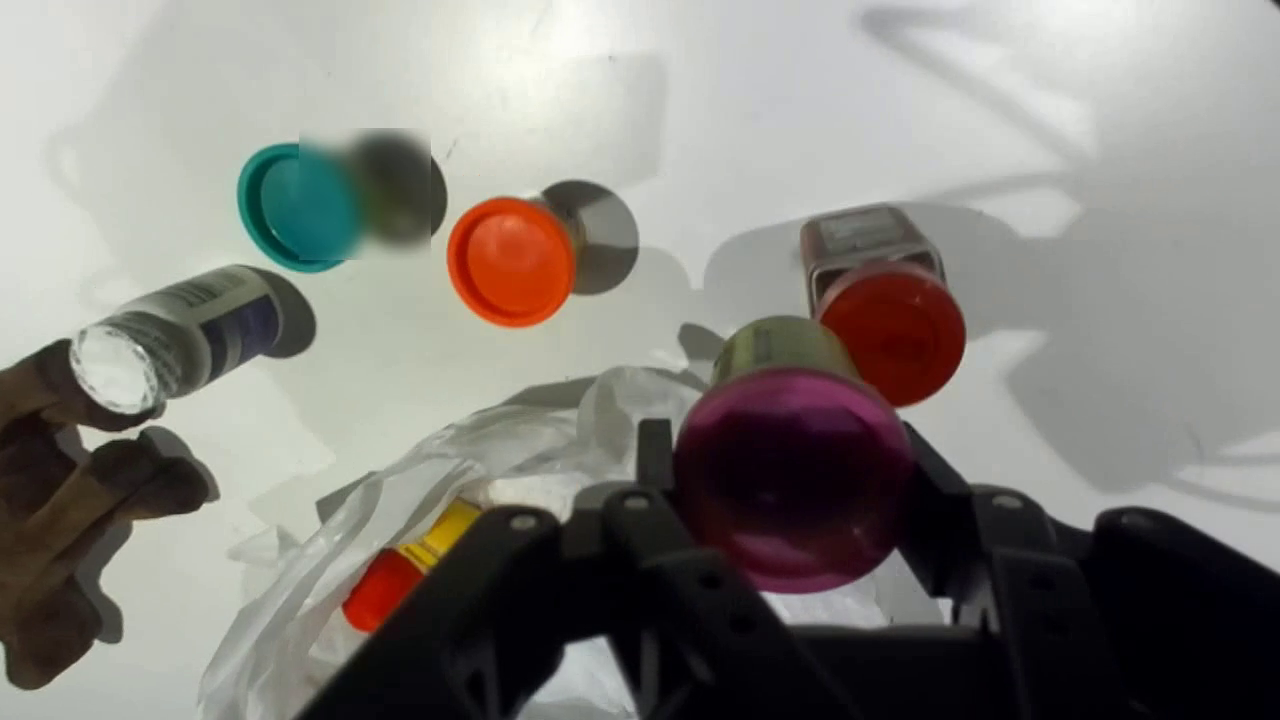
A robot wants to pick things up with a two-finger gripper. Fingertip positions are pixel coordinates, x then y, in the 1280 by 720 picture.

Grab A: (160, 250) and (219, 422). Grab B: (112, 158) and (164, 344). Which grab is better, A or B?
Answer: A

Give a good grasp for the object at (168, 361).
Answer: [[123, 275], [218, 405]]

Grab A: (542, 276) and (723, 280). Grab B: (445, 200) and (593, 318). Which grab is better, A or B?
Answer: B

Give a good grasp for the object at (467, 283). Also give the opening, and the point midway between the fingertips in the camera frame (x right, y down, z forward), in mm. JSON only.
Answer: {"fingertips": [[471, 178], [588, 311]], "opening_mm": 73, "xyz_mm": [-47, -50, 312]}

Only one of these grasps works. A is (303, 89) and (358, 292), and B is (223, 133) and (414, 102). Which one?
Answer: A

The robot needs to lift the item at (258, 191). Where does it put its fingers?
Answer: [[294, 112], [373, 274]]

